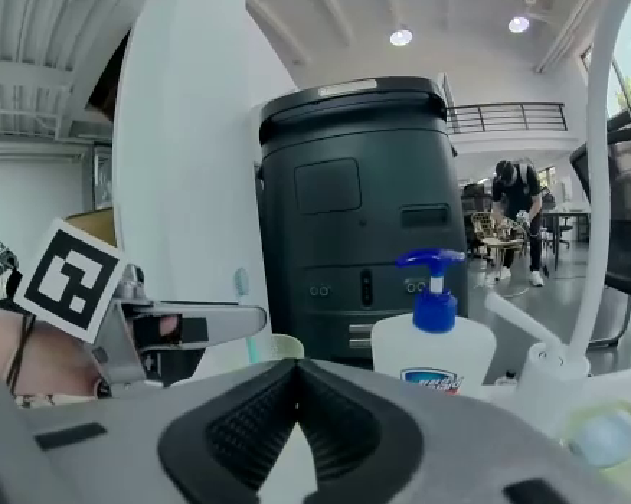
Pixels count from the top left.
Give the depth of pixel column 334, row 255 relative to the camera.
53.2 cm

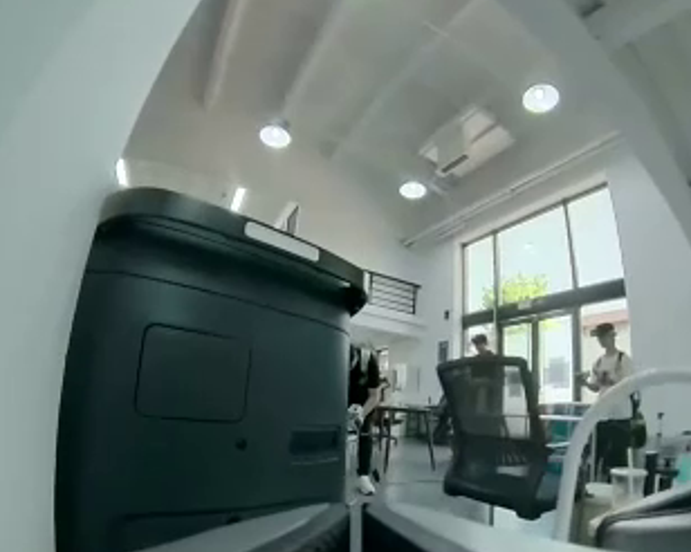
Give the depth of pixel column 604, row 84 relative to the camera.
140.6 cm

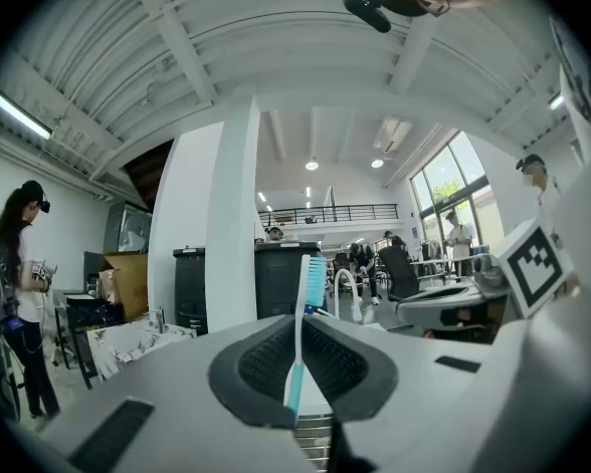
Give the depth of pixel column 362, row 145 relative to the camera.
518.5 cm

